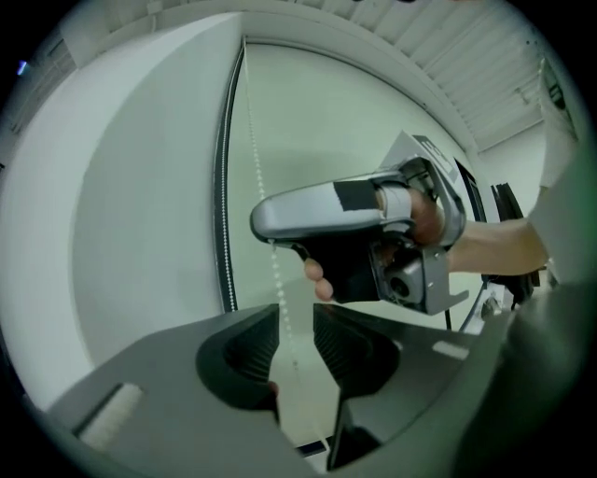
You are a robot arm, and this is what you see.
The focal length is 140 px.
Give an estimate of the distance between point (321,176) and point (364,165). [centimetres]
14.8 centimeters
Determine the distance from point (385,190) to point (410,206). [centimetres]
2.9 centimeters
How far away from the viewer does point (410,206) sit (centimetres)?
10.4 centimeters
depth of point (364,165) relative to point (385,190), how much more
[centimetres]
23.5 centimeters
